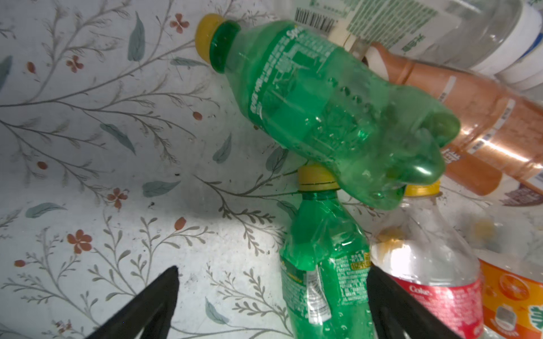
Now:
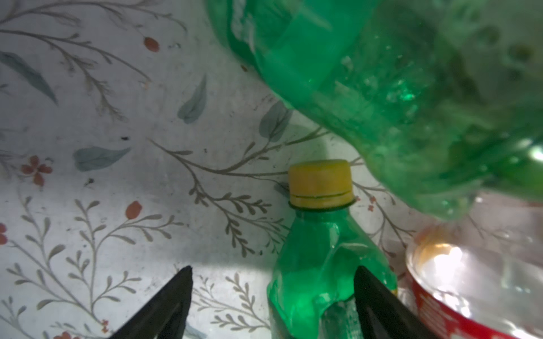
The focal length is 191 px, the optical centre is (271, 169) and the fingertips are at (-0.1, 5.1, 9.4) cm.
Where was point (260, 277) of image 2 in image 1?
[268, 271]
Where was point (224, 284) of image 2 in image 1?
[243, 277]
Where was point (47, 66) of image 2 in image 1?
[132, 131]
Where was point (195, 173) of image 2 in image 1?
[223, 196]
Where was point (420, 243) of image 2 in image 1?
[381, 240]
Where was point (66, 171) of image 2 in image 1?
[137, 197]
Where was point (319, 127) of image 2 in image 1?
[306, 162]
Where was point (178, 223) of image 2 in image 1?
[210, 232]
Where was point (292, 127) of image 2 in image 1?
[287, 163]
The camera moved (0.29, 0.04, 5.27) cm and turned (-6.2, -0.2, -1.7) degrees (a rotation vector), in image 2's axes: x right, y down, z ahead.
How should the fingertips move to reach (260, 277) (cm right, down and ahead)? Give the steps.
Same point in image 1: (268, 271)
Lens distortion: small
Without the rotation = (268, 271) rotated by (6.2, 0.2, 1.7) degrees = (266, 246)
Parallax in y = 246 - 277 = -31 px
Pixels from centre = 246 - 169 = 77 px
Depth = (focal length * move down - pixels from centre * move ahead) / parallax = (191 * 0.04 - 77 * 5.27) / (-31) = (7.64 - 405.79) / (-31) = -398.15 / (-31) = 12.8 cm
Right of the camera: about -0.8 cm
Down from the camera: about 6.8 cm
From the fingertips = (right, down, depth) - fingertips = (-0.8, 6.8, 12.8) - (-0.1, 5.1, 9.4) = (-0.7, 1.7, 3.4) cm
Would the fingertips close on that exact spot? no
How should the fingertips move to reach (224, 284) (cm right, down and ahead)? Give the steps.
Same point in image 1: (243, 277)
Lens distortion: small
Without the rotation = (243, 277) rotated by (6.2, 0.2, 1.7) degrees = (242, 250)
Parallax in y = 250 - 284 = -34 px
Pixels from centre = 250 - 169 = 81 px
Depth = (focal length * move down - pixels from centre * move ahead) / parallax = (191 * 0.04 - 81 * 5.27) / (-34) = (7.64 - 426.87) / (-34) = -419.23 / (-34) = 12.3 cm
Right of the camera: about -3.0 cm
Down from the camera: about 6.9 cm
From the fingertips = (right, down, depth) - fingertips = (-3.0, 6.9, 12.3) - (-0.1, 5.1, 9.4) = (-2.9, 1.8, 2.9) cm
Would the fingertips close on that exact spot? no
